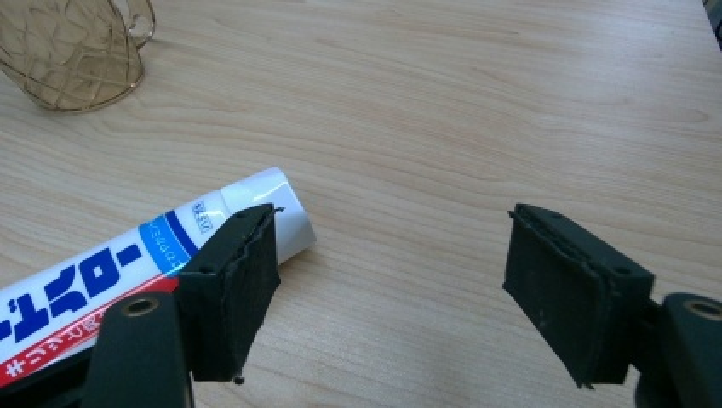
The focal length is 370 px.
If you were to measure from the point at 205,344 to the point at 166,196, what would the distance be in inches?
5.63

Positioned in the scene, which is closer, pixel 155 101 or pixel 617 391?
pixel 617 391

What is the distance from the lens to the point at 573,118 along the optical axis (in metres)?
0.219

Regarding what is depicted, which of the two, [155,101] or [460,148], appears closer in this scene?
[460,148]

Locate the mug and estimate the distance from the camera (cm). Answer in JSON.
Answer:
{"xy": [72, 51], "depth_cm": 21.1}

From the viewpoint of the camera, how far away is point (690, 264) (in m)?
0.161

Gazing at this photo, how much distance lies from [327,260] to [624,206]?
147 millimetres

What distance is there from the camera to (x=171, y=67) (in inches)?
10.19

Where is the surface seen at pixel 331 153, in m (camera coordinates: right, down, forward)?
(-0.016, -0.028, 0.205)

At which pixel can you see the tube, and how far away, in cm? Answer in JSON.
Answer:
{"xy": [103, 272], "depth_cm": 12.8}

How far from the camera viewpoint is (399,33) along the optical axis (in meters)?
0.281

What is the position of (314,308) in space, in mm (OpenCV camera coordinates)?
(-19, 43, 152)

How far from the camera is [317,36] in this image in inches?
10.99

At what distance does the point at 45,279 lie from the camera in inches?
5.18

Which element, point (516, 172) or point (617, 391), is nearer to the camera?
point (617, 391)

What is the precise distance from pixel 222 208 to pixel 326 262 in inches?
2.05

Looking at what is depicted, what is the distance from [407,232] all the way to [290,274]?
5.7 centimetres

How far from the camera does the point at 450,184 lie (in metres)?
0.190

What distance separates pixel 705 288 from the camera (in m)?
0.155
